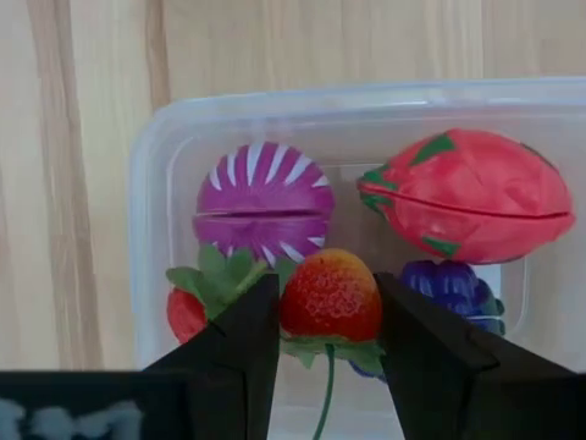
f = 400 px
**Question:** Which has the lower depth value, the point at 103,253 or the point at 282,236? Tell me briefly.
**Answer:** That's the point at 282,236.

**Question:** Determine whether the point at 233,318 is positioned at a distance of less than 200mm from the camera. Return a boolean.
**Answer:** true

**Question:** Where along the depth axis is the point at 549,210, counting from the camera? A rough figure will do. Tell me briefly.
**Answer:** The point at 549,210 sits about 125mm away.

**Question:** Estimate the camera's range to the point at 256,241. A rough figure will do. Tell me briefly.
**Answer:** The depth is 141mm.

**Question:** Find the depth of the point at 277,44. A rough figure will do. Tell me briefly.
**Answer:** Close to 176mm.

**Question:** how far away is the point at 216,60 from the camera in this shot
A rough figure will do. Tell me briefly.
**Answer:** Around 180mm.

